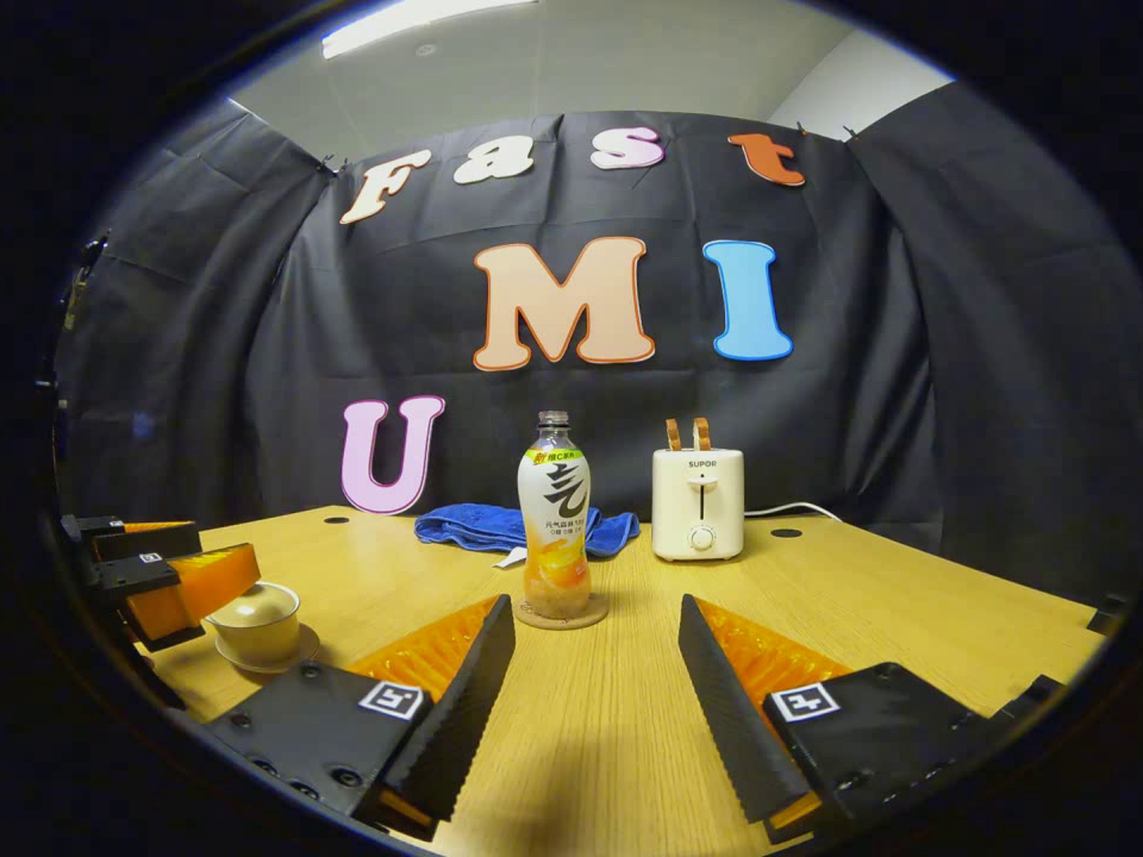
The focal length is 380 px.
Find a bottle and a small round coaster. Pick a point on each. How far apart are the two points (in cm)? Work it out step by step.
Bottle: at (554, 468), depth ≈ 30.7 cm
Small round coaster: at (597, 608), depth ≈ 35.6 cm
Offset in the image plane ≈ 17.4 cm
Depth offset = 35.6 - 30.7 = 4.9 cm
Straight-line distance = √(offset in the image plane² + depth offset²) = √(17.4² + 4.9²) = 18.1 cm
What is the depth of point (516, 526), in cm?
63.2
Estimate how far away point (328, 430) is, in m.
0.830
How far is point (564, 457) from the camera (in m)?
0.312
